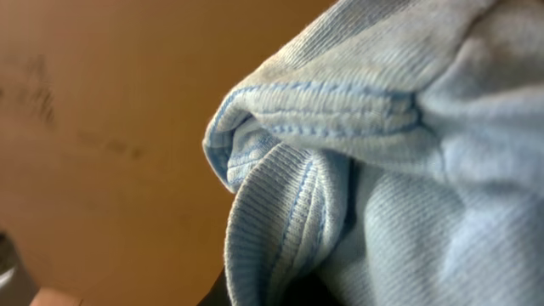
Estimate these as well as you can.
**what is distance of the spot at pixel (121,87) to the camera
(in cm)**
About 25.8 cm from the camera.

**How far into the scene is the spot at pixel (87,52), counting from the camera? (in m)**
0.236 m, roughly.

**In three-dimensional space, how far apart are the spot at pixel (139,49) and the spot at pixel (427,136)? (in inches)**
Close to 9.2 in.

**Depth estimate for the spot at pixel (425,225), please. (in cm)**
6.8 cm from the camera.

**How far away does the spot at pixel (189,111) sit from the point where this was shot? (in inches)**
Roughly 10.7 in from the viewpoint.

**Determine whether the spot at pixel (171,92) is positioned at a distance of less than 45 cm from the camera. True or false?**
true

